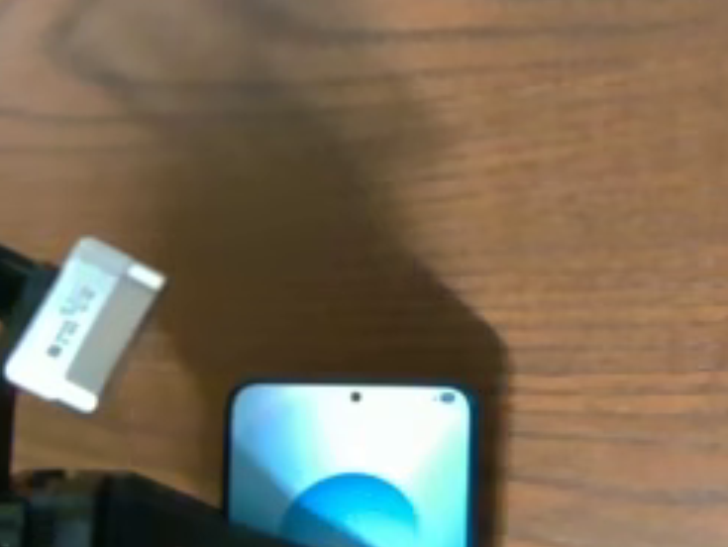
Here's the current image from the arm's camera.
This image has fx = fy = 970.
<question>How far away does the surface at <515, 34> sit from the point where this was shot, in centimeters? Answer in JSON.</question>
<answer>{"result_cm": 33.2}</answer>
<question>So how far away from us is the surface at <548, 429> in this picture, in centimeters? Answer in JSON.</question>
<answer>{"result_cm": 30.0}</answer>
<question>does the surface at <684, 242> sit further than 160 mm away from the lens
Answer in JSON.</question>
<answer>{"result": true}</answer>
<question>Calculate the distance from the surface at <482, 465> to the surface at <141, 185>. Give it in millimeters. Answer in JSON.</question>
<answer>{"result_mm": 199}</answer>
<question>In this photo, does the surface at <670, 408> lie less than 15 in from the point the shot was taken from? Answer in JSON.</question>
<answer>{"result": true}</answer>
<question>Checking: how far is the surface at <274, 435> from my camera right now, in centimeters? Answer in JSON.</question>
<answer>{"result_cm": 29.8}</answer>
